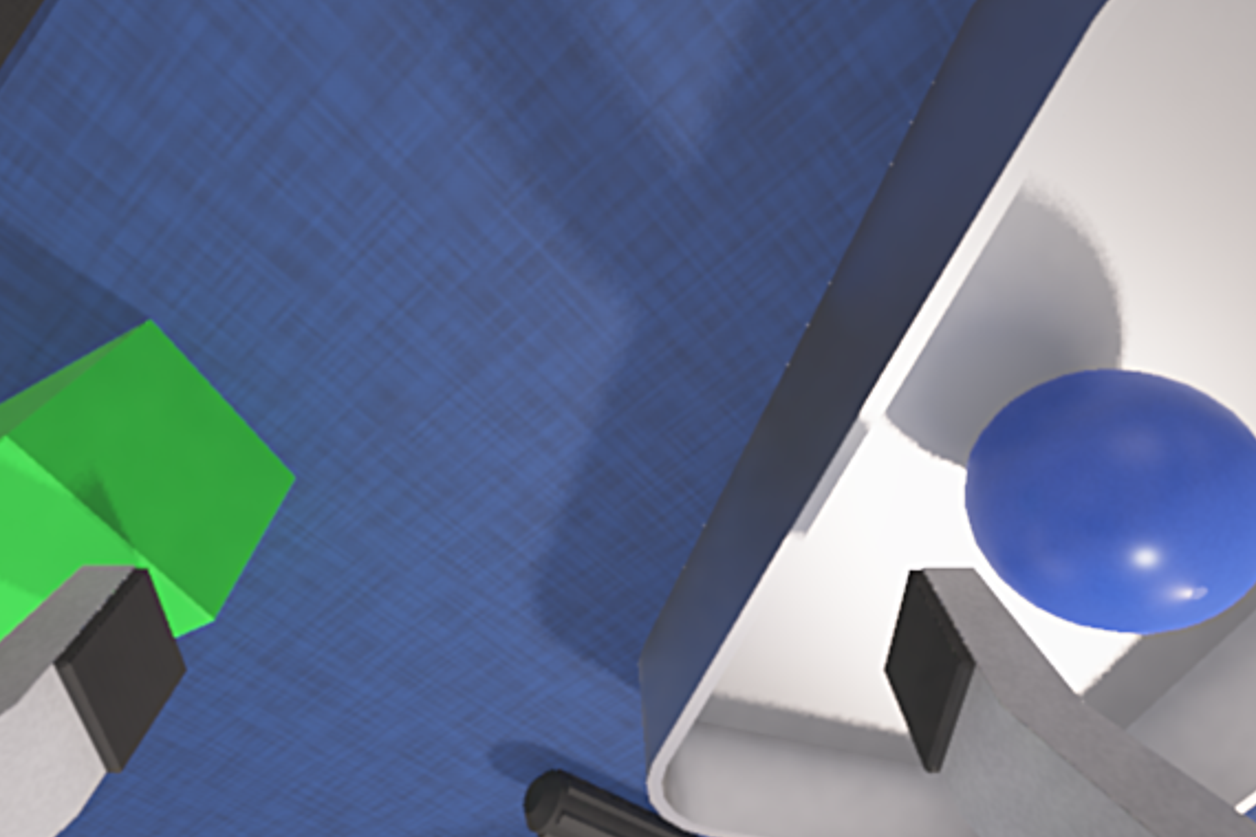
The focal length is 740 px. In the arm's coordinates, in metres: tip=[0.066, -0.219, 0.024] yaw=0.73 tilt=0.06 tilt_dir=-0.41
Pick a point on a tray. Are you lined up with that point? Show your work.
Tray: pixel (1065, 283)
Where the gripper would land: (547, 450)
Error right in the picture ≈ 0.082 m
Error up in the picture ≈ 0.032 m
Picture right, in the arm's axes = (cos(yaw), sin(yaw)) = (cos(0.73), sin(0.73)) = (0.745, 0.667)
Picture up, in the arm's axes = (-sin(yaw), cos(yaw)) = (-0.667, 0.745)
Move = error right × picture right + error up × picture up = 0.082 × (0.745, 0.667) + 0.032 × (-0.667, 0.745) = (0.040, 0.079) m
New position = tip + move = (0.066, -0.219) + (0.040, 0.079) = (0.106, -0.140) m
Length of the move = √(0.040² + 0.079²) = 0.089 m
Lined up (within 0.02 m)? 0.089 ≥ 0.02, so no
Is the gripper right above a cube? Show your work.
Cube: pixel (89, 494)
Where the gripper would land: (547, 450)
Error right in the picture ≈ -0.057 m
Error up in the picture ≈ 0.016 m, after correcting for the viewing angle (in raw pixels, the point is below the landing spot)
Picture right, in the arm's axes = (cos(yaw), sin(yaw)) = (cos(0.73), sin(0.73)) = (0.745, 0.667)
Picture up, in the arm's axes = (-sin(yaw), cos(yaw)) = (-0.667, 0.745)
Move = error right × picture right + error up × picture up = -0.057 × (0.745, 0.667) + 0.016 × (-0.667, 0.745) = (-0.053, -0.026) m
New position = tip + move = (0.066, -0.219) + (-0.053, -0.026) = (0.013, -0.245) m
Length of the move = √((-0.053)² + (-0.026)²) = 0.059 m
Lined up (within 0.02 m)? 0.059 ≥ 0.02, so no
